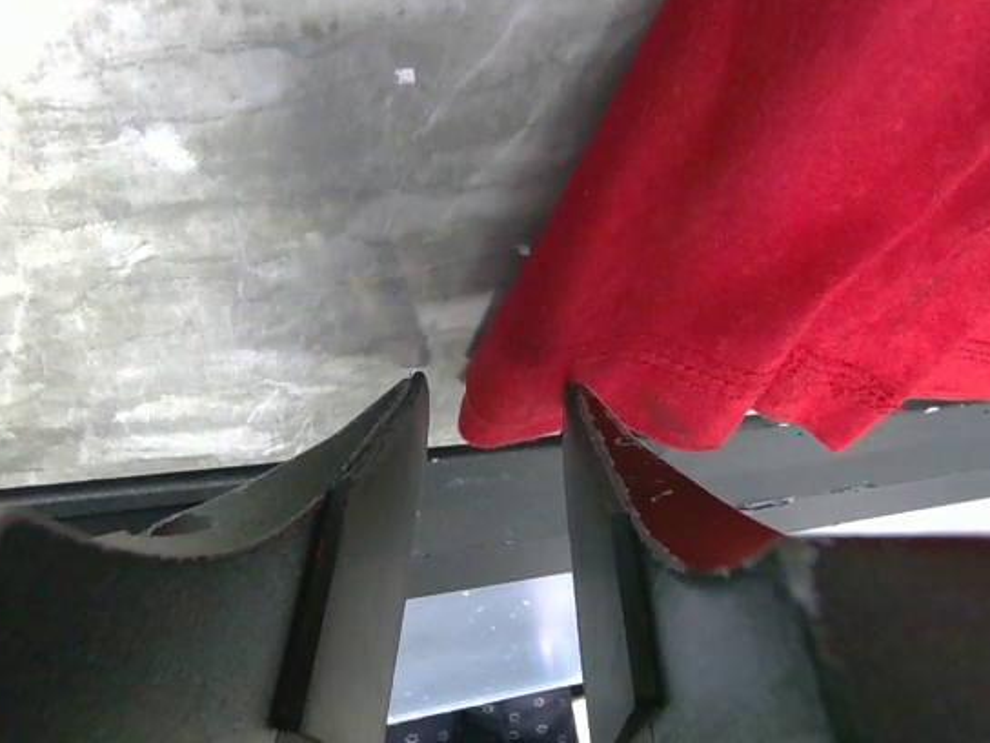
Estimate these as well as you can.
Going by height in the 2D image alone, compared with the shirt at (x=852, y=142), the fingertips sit lower.
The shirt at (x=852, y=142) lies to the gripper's right.
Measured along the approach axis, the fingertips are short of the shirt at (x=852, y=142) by 1.1 centimeters.
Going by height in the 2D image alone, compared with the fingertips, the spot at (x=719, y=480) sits lower.
